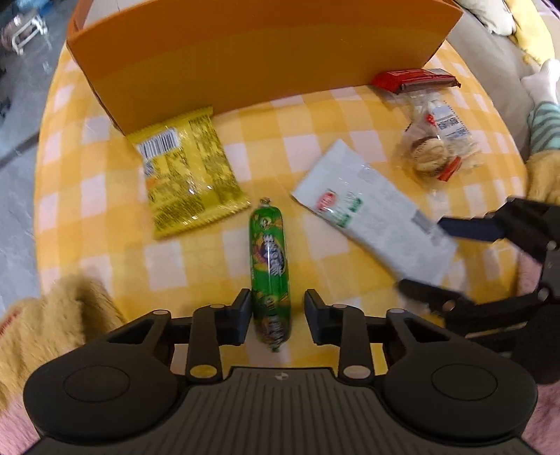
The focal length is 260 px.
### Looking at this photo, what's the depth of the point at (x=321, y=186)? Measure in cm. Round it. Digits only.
18

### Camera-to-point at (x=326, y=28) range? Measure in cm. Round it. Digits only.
13

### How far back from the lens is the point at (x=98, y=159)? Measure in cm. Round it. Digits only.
16

